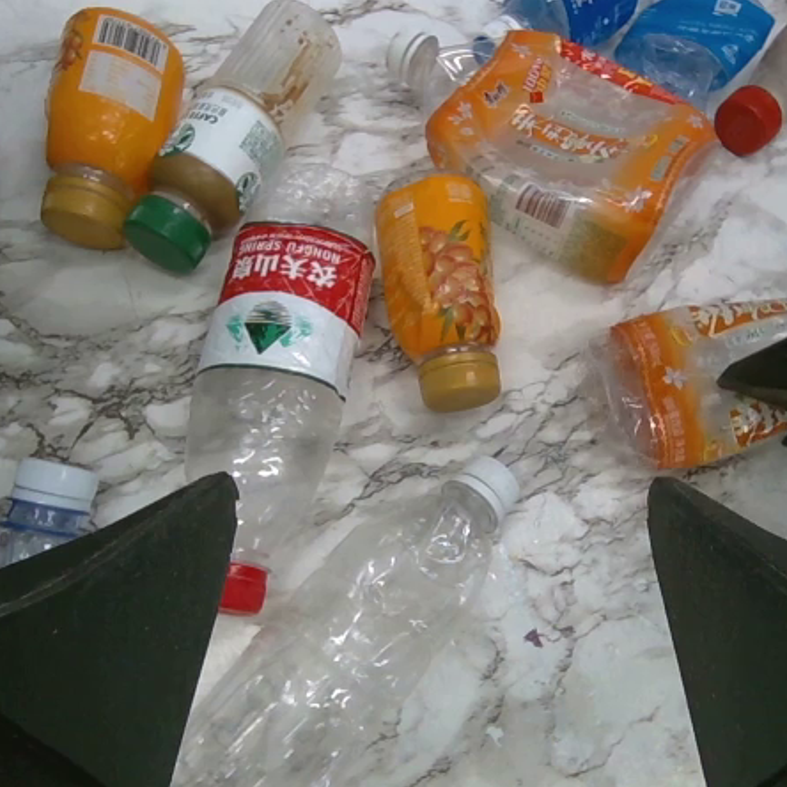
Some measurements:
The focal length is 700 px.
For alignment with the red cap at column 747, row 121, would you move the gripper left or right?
right
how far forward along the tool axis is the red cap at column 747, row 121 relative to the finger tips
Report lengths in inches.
approx. 13.6in
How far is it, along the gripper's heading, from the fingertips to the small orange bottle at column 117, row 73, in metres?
approx. 0.275m
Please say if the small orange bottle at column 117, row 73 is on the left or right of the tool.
left
